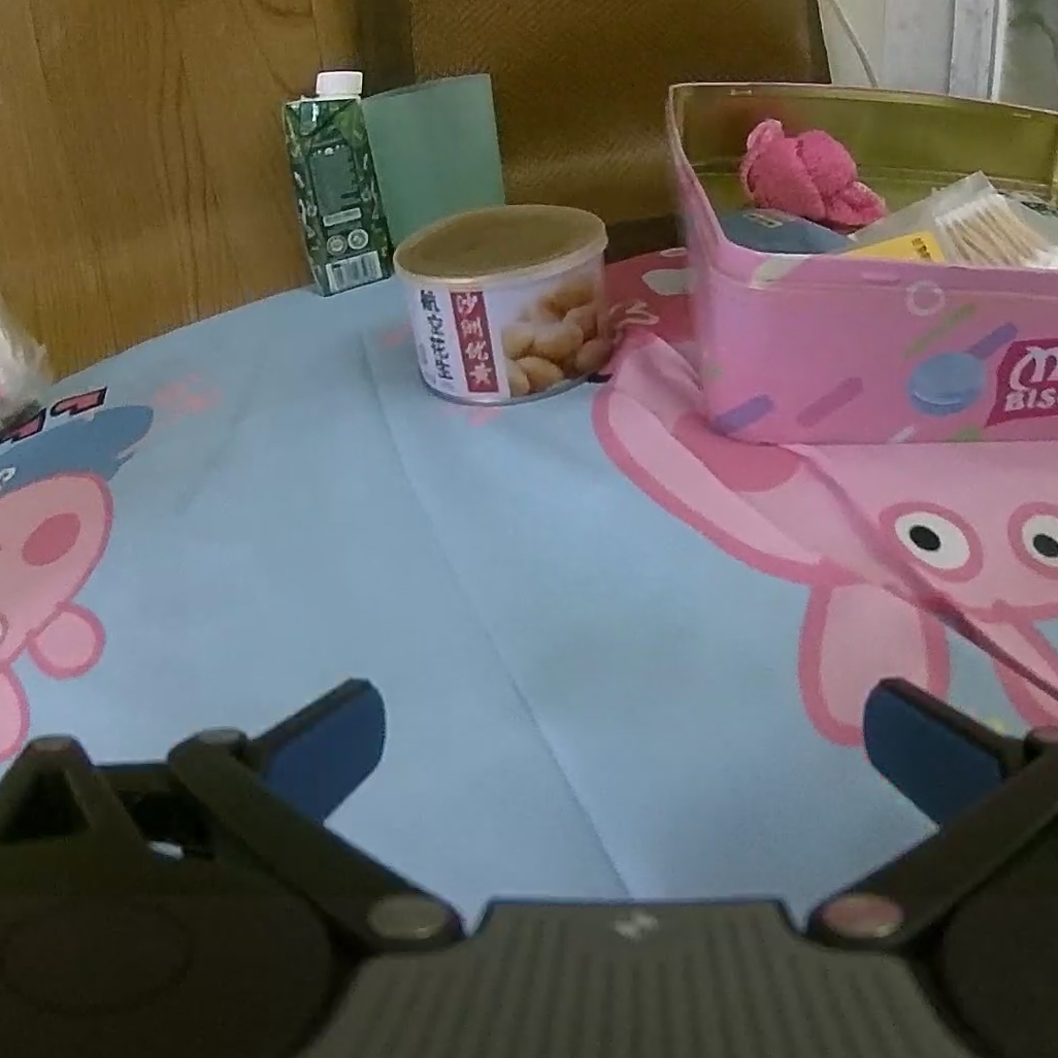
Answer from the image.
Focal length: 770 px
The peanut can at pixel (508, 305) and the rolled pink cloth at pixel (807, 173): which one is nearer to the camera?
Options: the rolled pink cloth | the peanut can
the peanut can
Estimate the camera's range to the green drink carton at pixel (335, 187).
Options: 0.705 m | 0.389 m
0.389 m
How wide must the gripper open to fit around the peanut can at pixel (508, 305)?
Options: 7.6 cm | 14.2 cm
7.6 cm
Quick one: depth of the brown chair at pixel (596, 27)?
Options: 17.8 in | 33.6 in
17.8 in
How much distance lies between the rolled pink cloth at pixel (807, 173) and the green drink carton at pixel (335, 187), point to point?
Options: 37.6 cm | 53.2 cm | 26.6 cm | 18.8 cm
26.6 cm
